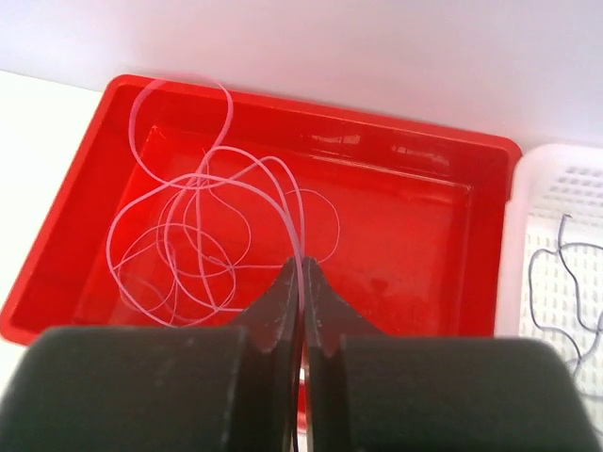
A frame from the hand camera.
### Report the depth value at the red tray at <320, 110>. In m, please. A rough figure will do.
0.38m

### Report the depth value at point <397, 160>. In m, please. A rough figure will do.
0.41m

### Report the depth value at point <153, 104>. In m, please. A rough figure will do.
0.42m

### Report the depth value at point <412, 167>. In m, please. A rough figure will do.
0.42m

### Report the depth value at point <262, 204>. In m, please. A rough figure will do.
0.43m

